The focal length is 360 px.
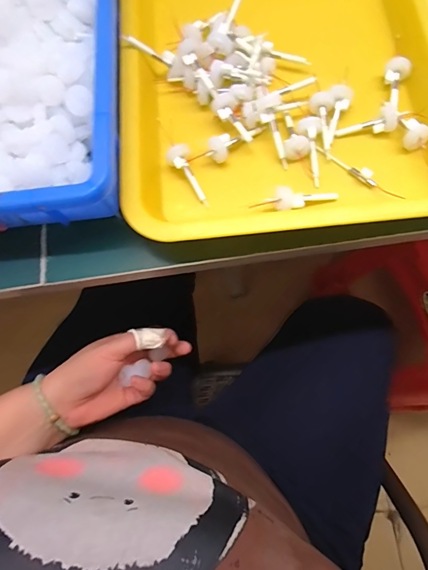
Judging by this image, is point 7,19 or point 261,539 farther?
point 7,19

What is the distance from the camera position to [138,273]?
0.941ft

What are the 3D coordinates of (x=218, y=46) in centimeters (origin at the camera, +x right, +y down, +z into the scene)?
(0.4, -19.8, 29.0)

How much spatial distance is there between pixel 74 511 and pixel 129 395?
0.491 feet

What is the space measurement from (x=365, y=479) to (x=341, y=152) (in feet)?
1.240

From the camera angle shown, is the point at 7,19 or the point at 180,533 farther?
the point at 7,19

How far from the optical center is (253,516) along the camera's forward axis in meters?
0.259

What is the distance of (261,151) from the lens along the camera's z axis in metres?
0.294

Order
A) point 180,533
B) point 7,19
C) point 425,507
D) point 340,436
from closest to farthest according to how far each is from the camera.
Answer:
point 180,533 → point 7,19 → point 340,436 → point 425,507

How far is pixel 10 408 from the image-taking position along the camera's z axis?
1.114 feet

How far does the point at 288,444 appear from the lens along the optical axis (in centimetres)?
43.7

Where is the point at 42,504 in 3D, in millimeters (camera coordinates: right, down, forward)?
(-105, 135, 240)

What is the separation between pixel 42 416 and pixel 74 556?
5.76 inches

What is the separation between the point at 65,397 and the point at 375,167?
33.7 cm

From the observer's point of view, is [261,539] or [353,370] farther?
[353,370]

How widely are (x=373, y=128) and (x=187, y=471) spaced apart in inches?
12.50

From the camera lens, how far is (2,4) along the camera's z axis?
278 mm

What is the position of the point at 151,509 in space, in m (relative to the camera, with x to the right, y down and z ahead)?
(-0.040, 0.145, 0.248)

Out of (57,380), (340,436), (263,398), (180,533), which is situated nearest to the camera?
(180,533)

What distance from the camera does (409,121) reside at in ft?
0.891

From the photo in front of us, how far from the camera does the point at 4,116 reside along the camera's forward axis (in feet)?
0.927

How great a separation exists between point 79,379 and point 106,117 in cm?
23.1

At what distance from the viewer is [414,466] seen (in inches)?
35.29
